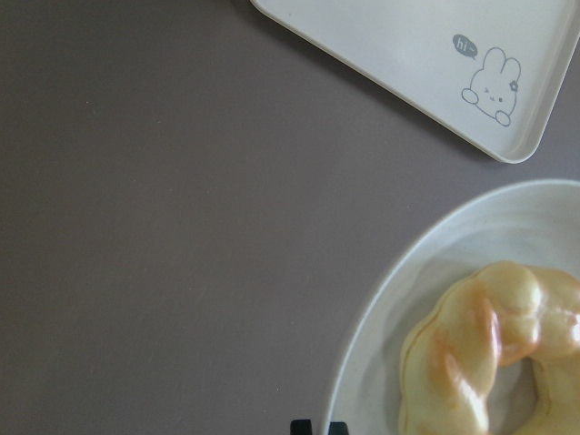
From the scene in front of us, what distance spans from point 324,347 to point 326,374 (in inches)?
0.91

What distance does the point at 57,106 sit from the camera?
0.940 ft

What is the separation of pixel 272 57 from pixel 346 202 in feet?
0.423

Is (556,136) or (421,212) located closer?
(421,212)

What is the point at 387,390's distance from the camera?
0.171 meters

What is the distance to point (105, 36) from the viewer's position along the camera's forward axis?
0.966 feet

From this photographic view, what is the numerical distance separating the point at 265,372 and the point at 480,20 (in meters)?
0.363

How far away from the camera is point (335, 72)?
34.5cm

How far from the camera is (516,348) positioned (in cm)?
16.7

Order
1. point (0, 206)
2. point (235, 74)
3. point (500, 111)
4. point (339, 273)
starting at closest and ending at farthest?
1. point (0, 206)
2. point (235, 74)
3. point (339, 273)
4. point (500, 111)

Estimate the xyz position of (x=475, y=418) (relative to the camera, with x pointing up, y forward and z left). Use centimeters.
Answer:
(-7.6, 15.9, -7.0)

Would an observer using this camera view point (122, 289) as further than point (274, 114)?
No

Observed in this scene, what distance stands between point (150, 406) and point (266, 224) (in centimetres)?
15.9

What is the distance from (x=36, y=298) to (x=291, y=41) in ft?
0.864

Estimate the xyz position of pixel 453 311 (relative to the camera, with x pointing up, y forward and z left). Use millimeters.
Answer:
(-37, 165, -64)

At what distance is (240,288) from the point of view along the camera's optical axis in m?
0.327

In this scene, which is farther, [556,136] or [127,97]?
[556,136]

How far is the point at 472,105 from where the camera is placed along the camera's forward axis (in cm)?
38.5

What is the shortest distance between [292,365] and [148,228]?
0.156 m

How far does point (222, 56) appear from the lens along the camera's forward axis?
0.318 metres

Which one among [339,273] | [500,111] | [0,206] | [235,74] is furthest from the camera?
[500,111]

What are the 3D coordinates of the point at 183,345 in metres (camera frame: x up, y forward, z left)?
(-0.095, 0.315, 0.080)

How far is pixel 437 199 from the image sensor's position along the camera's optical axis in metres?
0.377
